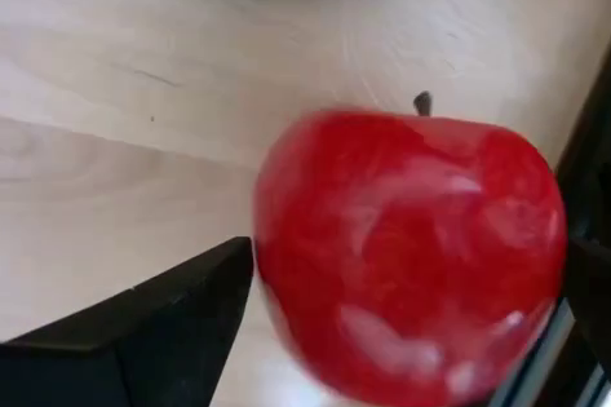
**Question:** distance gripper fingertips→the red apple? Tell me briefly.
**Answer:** About 2.5 centimetres straight-line.

